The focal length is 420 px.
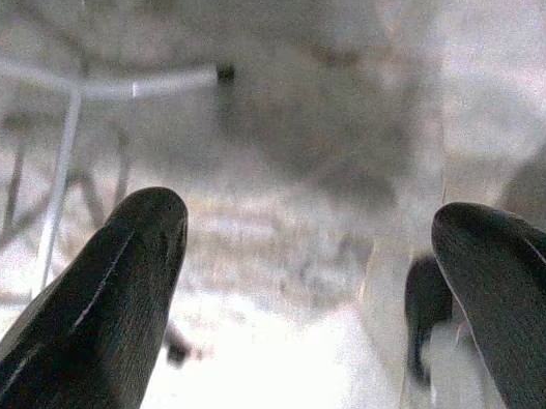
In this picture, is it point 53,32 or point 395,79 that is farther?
point 53,32

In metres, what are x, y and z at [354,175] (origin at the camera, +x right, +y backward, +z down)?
(0.129, -0.658, -0.046)

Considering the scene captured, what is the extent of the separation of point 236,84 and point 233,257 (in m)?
0.287

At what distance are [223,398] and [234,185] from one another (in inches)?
13.41

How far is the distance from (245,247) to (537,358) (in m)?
0.627

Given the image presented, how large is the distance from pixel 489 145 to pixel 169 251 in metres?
0.652

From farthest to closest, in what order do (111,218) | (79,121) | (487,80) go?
(79,121) > (487,80) > (111,218)

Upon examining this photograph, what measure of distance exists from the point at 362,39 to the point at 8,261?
0.728 metres

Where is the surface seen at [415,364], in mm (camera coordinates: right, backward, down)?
(212, -619, 238)

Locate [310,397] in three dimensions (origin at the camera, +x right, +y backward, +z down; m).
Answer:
(0.058, -0.653, 0.298)

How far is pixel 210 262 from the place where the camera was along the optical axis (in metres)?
0.697

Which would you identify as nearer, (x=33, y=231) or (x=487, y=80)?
(x=487, y=80)

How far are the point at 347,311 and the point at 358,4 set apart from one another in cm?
49.2

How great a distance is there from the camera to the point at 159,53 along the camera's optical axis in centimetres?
73.2

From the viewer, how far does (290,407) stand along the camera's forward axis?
0.658 meters

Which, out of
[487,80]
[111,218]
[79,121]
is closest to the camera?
[111,218]

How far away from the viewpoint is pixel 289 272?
0.670 metres

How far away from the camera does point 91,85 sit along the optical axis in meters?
0.755

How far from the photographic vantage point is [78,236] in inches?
29.27

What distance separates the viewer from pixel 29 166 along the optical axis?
77.4 cm

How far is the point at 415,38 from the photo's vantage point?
0.652m

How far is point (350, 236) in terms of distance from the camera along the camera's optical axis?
2.145 feet
